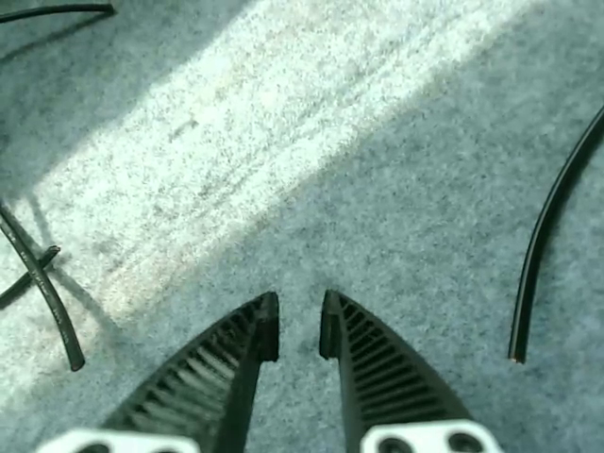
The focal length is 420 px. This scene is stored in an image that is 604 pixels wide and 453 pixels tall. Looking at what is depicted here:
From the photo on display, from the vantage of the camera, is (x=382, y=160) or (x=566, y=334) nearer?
(x=566, y=334)

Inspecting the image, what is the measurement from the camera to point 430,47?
18.0 cm

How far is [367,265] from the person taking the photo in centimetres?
16.2

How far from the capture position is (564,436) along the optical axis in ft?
0.45

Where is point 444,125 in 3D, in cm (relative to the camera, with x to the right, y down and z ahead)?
(5.2, -4.1, 17.0)

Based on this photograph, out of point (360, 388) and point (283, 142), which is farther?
point (283, 142)

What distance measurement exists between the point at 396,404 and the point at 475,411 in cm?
7.1

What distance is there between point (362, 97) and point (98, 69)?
13.5 centimetres

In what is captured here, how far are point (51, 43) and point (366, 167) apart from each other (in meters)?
0.18

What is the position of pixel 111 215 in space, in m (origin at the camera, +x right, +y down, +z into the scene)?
(-0.090, -0.005, 0.191)

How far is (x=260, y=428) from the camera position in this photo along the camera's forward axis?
155 millimetres

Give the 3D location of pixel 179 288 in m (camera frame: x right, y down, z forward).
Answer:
(-0.055, 0.025, 0.175)

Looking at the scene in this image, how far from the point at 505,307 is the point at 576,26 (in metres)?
0.12

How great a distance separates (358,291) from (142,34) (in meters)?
0.17

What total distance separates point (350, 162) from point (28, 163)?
158 mm

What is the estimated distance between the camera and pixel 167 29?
21.2 cm

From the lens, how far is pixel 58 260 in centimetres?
19.0

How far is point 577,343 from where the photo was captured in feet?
0.47

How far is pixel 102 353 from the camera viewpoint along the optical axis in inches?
6.87

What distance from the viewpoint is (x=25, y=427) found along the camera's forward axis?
0.17 meters

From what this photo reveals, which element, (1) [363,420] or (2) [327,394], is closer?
(1) [363,420]

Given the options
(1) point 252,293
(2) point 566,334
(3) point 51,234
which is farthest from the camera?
(3) point 51,234

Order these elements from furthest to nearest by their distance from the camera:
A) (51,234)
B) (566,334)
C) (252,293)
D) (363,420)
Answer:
(51,234)
(252,293)
(566,334)
(363,420)
